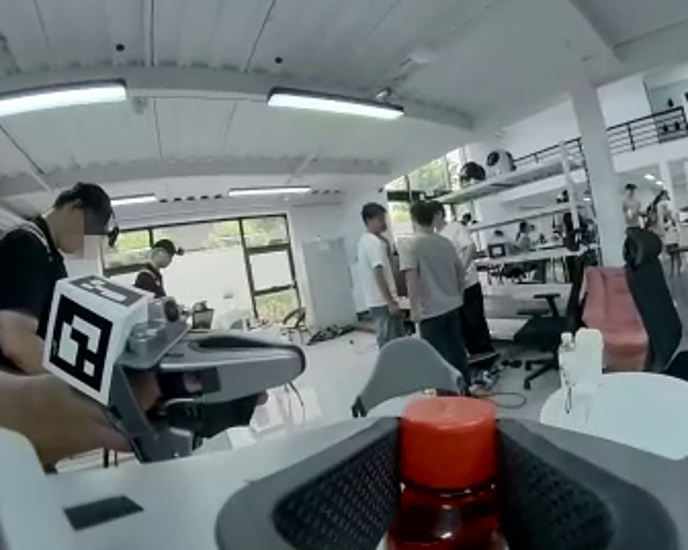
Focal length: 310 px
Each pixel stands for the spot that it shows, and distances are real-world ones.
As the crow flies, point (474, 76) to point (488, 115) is 0.89 m.
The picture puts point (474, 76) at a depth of 2.65 m.
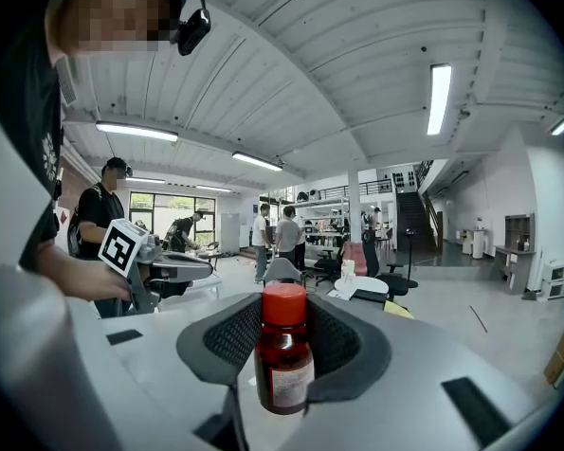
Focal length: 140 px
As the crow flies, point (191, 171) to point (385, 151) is 5.32 m.
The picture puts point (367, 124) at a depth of 1.67 m.
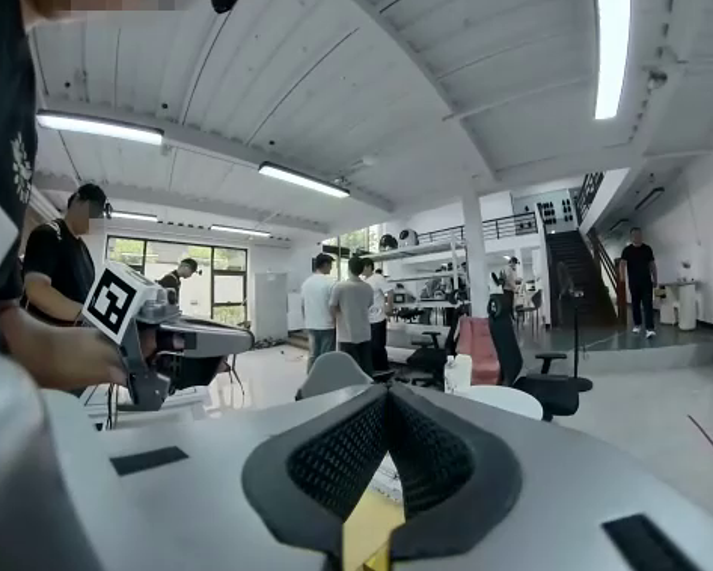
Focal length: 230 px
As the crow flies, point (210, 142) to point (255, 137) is 0.50 m.
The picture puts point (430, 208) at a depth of 3.77 m.
